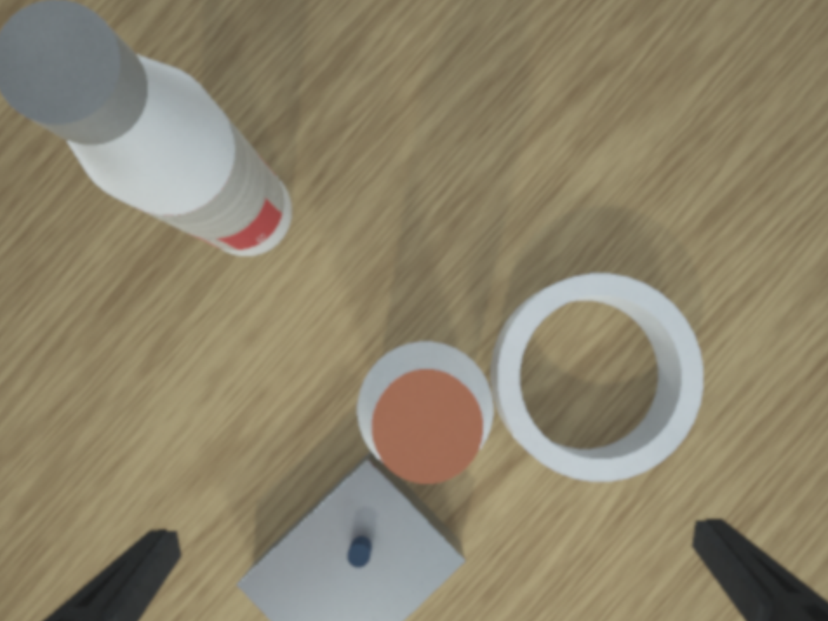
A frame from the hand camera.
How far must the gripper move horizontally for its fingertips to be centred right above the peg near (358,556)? ~6 cm
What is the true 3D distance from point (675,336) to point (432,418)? ~16 cm
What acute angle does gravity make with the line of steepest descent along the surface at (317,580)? ~90 degrees
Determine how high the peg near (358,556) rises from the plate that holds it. ~1 cm
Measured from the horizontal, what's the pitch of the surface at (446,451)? ~0 degrees
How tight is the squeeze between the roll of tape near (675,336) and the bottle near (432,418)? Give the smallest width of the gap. ~1 cm
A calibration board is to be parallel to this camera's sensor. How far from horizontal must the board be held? ~4 degrees
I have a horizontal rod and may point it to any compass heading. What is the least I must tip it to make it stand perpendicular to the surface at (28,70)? ~90 degrees
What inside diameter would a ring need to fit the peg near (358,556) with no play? ~1 cm
